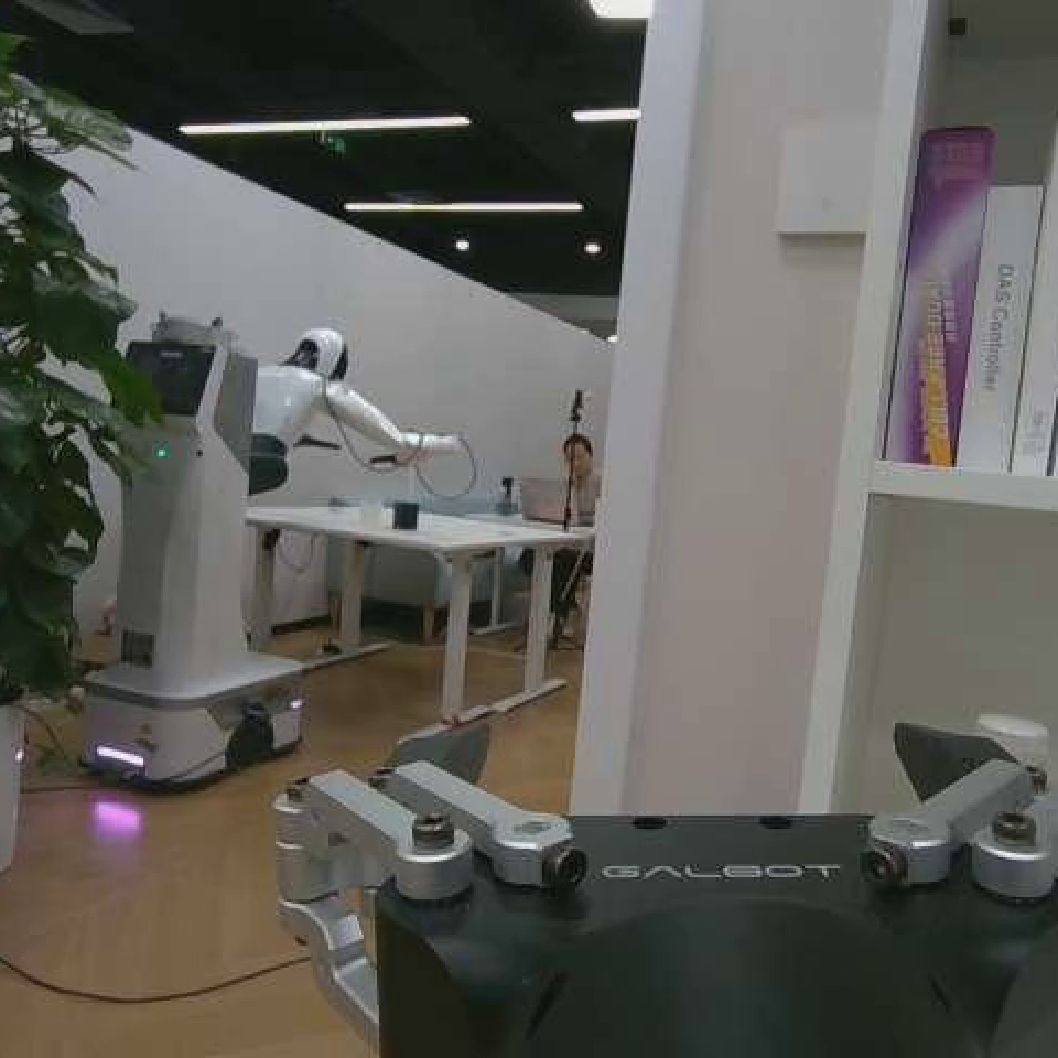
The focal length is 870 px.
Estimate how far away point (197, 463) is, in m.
2.40
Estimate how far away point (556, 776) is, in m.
2.94
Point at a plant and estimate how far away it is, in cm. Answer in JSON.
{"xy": [36, 309], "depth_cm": 168.0}
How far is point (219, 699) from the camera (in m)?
2.53
